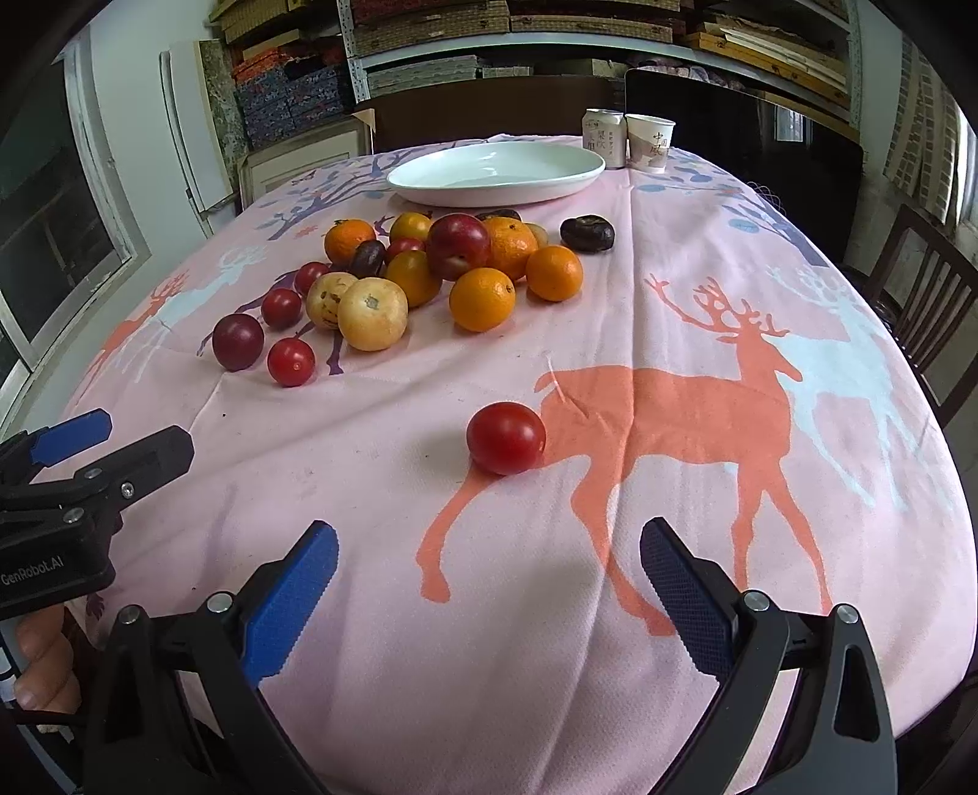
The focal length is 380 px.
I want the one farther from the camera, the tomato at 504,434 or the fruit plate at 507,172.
The fruit plate is the farther one.
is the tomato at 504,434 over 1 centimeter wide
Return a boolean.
true
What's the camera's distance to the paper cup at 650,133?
Roughly 0.368 meters from the viewpoint.
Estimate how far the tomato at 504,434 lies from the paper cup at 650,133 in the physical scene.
Looks like 0.498 meters.
